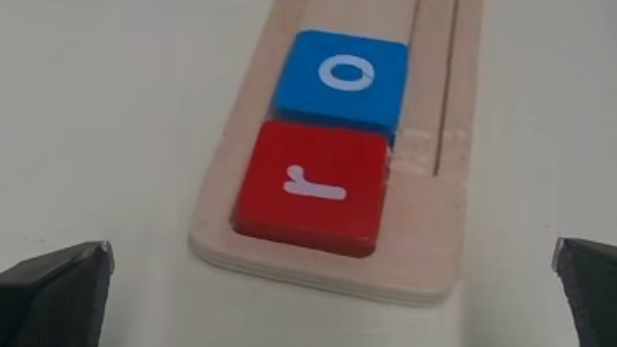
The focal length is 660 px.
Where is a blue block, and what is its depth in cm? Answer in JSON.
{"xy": [343, 80], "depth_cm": 16.9}
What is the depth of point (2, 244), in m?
0.152
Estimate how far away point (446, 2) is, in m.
0.194
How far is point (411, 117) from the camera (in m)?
0.167
